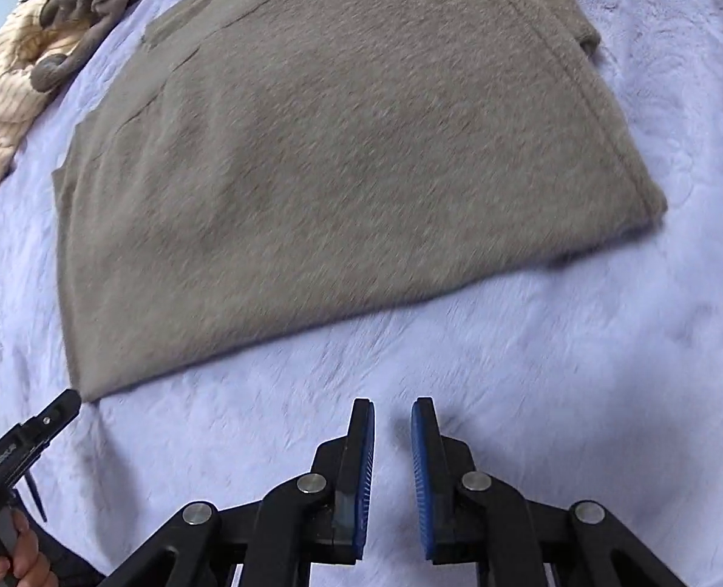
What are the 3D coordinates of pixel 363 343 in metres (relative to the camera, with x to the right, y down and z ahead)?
(0.001, 0.021, 0.154)

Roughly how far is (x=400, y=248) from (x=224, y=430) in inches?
5.28

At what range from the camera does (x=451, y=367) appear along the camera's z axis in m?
0.136

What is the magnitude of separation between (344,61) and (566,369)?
0.169 meters

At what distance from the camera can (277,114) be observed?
169 mm

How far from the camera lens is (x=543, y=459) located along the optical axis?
114 mm

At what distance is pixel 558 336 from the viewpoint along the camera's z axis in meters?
0.119

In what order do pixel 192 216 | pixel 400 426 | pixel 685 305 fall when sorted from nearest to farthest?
1. pixel 685 305
2. pixel 400 426
3. pixel 192 216

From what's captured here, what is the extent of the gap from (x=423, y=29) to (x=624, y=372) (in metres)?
0.172

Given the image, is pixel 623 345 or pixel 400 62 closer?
pixel 623 345

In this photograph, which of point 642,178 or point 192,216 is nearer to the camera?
point 642,178

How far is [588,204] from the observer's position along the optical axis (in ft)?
0.380

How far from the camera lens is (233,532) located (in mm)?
67

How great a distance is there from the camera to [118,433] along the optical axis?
0.752 feet

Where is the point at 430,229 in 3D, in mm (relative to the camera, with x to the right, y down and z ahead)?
(26, -25, 140)

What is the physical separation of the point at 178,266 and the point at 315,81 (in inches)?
4.66

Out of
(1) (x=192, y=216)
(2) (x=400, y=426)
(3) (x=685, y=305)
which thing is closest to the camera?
(3) (x=685, y=305)

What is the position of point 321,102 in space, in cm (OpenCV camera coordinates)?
(-2.0, -9.1, 16.1)

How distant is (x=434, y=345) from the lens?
5.53 inches

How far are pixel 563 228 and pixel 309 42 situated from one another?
6.23 inches

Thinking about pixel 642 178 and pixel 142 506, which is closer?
pixel 642 178

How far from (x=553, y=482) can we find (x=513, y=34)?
0.611ft

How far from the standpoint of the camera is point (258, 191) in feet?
0.555
